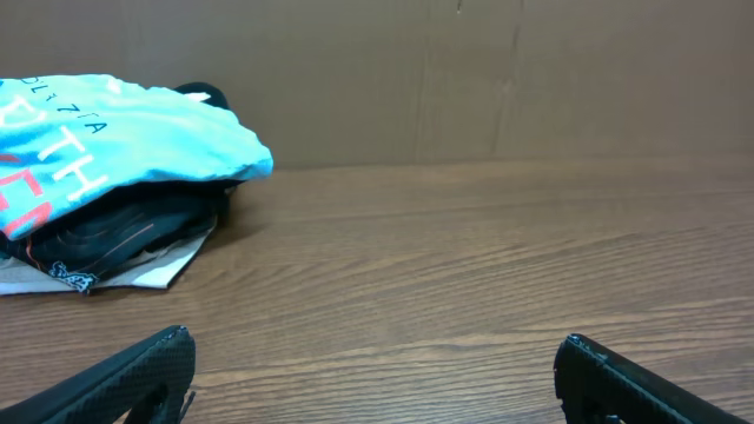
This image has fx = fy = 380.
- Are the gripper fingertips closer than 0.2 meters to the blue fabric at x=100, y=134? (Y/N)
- N
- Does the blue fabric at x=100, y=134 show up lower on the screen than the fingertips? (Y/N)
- N
